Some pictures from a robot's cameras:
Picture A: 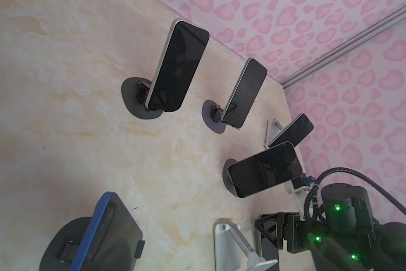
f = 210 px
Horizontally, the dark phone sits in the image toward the right.
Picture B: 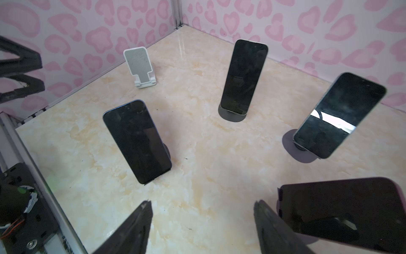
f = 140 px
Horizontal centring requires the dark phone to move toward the right.
